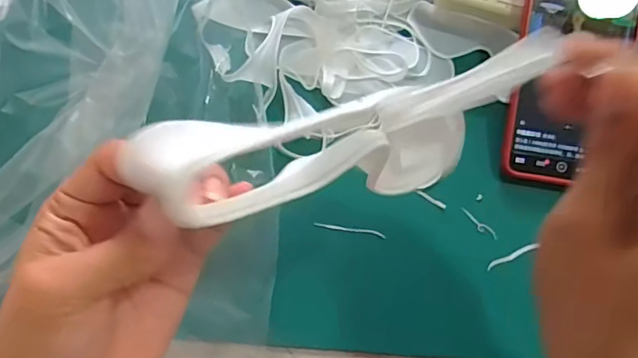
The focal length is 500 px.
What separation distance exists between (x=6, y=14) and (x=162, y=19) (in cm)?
8.6

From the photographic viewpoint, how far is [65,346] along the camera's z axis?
0.18m

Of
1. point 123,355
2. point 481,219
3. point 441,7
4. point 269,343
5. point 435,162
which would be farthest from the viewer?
point 441,7

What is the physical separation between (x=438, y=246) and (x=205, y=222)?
20.6cm

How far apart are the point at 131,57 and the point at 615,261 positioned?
28.6cm

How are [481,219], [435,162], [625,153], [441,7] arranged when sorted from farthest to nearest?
[441,7] > [481,219] > [435,162] > [625,153]

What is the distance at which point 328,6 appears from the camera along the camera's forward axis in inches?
14.60

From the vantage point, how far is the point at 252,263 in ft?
1.03

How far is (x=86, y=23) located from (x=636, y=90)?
12.36 inches

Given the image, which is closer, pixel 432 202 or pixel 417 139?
pixel 417 139

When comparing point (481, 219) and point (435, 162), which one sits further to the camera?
point (481, 219)

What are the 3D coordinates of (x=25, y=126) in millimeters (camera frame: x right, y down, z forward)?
(-183, -33, 311)

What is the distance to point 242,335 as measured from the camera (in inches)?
12.19

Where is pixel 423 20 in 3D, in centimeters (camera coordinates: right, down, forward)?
(8.0, -12.1, 38.0)

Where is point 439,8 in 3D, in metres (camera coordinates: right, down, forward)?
(0.089, -0.127, 0.369)

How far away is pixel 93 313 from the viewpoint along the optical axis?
183mm

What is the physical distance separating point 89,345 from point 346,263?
17.7 centimetres

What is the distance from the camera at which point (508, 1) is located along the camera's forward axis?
1.168 feet

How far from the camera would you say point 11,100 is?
29.8cm

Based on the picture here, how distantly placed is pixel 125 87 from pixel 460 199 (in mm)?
235

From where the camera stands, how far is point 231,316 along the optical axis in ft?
1.03

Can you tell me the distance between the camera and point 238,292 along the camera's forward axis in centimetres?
31.5
